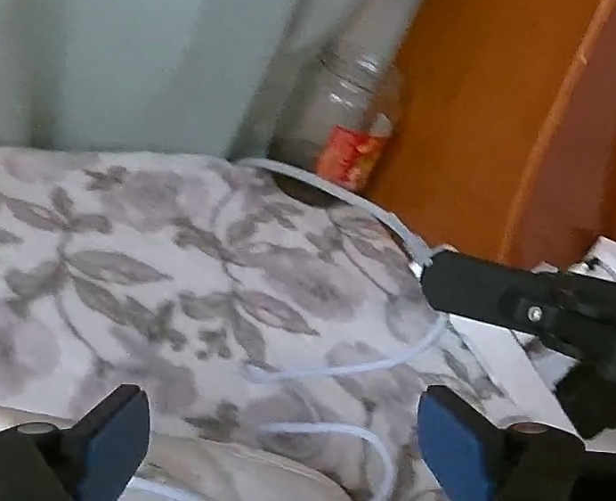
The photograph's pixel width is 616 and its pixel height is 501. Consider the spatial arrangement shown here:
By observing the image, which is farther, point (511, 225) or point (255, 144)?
point (255, 144)

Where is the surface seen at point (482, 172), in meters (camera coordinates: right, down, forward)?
(0.121, -0.054, 0.448)

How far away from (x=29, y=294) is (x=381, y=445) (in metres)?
0.200

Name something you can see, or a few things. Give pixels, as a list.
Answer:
- white lace [363, 431]
- white shoe [231, 487]

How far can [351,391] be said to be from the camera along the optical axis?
0.364 m

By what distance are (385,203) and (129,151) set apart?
0.201m

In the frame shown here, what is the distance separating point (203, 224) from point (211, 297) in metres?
0.068

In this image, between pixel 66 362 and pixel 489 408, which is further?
pixel 489 408

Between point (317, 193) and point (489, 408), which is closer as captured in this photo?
point (489, 408)

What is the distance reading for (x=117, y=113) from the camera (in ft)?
1.414

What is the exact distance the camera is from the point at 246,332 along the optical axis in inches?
14.51

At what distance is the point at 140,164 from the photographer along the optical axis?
0.447 m

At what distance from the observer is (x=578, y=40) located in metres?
0.381

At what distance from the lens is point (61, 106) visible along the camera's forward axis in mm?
420

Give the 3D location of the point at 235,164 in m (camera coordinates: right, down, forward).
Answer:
(-0.054, -0.064, 0.493)

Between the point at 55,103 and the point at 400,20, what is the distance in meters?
0.264

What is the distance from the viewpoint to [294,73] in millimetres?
473

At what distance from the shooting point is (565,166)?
0.432 metres
